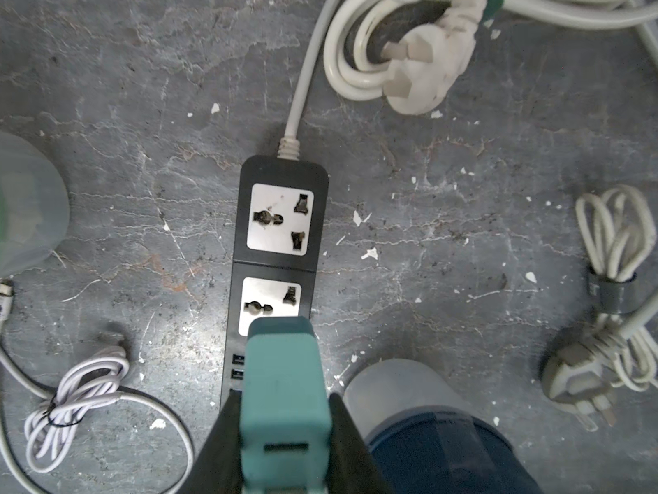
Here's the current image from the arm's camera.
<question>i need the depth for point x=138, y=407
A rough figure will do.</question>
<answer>19 centimeters</answer>
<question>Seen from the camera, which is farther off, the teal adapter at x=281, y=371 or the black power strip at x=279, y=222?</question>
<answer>the black power strip</answer>
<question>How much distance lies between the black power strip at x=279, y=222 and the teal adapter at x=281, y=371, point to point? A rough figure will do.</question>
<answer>8 centimeters</answer>
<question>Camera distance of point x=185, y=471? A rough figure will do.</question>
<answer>20 centimeters</answer>
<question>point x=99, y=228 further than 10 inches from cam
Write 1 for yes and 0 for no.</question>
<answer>0</answer>
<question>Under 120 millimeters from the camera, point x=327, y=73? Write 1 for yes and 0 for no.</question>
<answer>0</answer>
